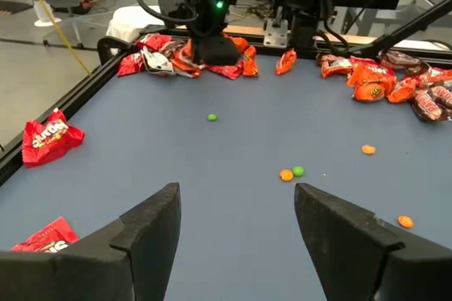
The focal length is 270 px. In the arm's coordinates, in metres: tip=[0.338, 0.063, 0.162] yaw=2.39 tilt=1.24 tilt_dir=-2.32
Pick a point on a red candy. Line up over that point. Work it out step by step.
Red candy: at (50, 138)
Spot straight below the gripper: below the image
Error right in the image: about -0.225 m
Error up in the image: about 0.211 m
Image right, in the arm's axes = (cos(yaw), sin(yaw)) = (cos(2.39), sin(2.39)) = (-0.731, 0.683)
Image up, in the arm's axes = (-sin(yaw), cos(yaw)) = (-0.683, -0.731)
Move = error right * image right + error up * image up = -0.225 * (-0.731, 0.683) + 0.211 * (-0.683, -0.731) = (0.020, -0.308) m
New position = tip + move = (0.338, 0.063) + (0.020, -0.308) = (0.358, -0.245) m
Distance to move = sqrt(0.020^2 + (-0.308)^2) = 0.309 m
Lined up already (within 0.02 m)? 0.309 >= 0.02, so no
